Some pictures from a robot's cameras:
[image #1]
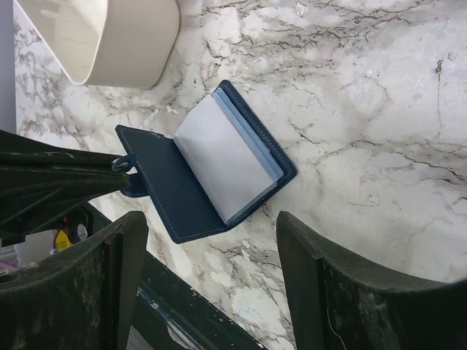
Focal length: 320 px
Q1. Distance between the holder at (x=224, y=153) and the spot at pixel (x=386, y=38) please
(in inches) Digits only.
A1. 5.6

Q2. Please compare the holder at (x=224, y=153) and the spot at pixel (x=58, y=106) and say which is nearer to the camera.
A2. holder at (x=224, y=153)

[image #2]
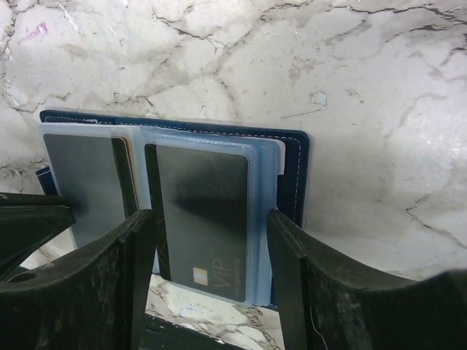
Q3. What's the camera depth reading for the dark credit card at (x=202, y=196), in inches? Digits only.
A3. 6.0

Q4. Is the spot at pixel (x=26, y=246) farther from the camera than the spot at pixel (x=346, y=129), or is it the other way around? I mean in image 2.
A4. spot at pixel (x=26, y=246)

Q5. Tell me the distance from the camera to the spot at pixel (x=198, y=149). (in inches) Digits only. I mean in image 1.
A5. 11.3

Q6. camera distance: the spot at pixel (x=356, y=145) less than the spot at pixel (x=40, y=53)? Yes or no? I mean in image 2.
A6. yes

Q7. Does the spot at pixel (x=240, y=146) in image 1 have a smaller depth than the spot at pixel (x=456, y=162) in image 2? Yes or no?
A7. no

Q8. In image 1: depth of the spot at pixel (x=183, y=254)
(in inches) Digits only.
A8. 13.4

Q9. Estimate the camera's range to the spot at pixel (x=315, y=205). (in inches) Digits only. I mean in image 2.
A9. 5.8

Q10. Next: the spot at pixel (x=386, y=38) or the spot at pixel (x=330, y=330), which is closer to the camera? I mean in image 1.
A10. spot at pixel (x=330, y=330)

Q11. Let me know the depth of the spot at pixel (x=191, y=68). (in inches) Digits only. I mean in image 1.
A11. 11.7

